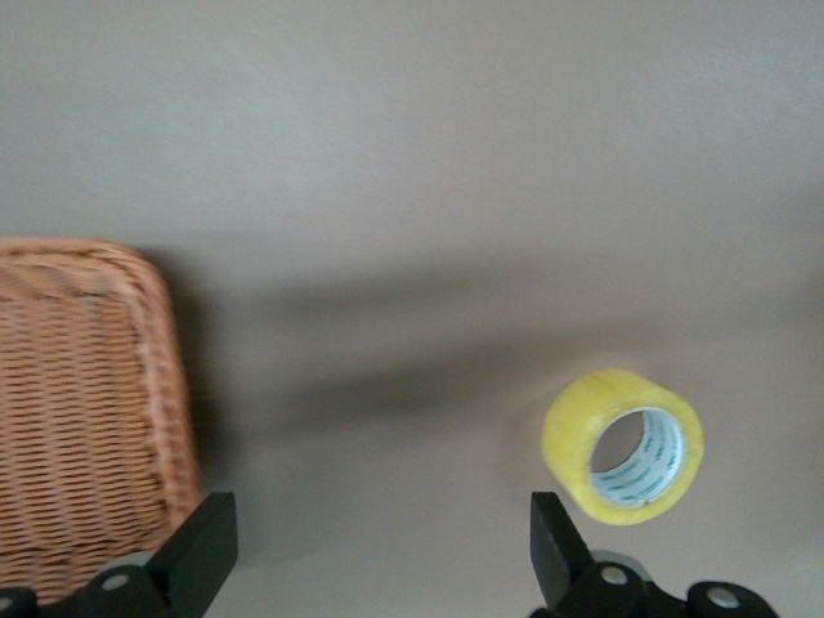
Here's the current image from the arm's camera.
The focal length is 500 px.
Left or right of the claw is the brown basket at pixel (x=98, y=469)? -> Left.
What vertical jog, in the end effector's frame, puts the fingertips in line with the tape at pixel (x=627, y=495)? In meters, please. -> Down: 0.096 m.
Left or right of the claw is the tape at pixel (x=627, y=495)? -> Right.
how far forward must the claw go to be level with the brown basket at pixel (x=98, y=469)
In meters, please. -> Approximately 0.161 m.
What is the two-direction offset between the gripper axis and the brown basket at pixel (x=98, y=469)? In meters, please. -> Left: 0.202 m, down: 0.055 m.
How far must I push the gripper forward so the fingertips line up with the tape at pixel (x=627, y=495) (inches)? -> Approximately 8.4 in.
